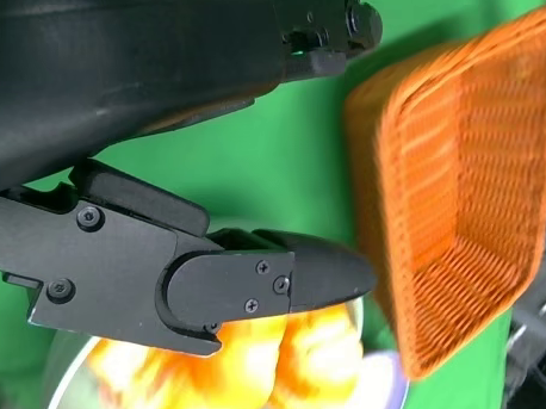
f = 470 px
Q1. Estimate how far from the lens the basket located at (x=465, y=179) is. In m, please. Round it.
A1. Estimated at 0.46 metres.

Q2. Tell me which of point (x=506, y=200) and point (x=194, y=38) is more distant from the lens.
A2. Point (x=506, y=200) is farther.

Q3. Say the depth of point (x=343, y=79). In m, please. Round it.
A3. Roughly 0.35 metres.

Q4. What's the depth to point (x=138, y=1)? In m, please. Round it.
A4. 0.08 metres, roughly.

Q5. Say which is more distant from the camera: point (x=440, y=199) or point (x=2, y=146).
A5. I think point (x=440, y=199).

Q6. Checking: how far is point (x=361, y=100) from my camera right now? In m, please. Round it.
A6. Roughly 0.33 metres from the viewpoint.

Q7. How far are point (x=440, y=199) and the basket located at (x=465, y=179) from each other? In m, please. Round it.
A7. It's about 0.03 metres.

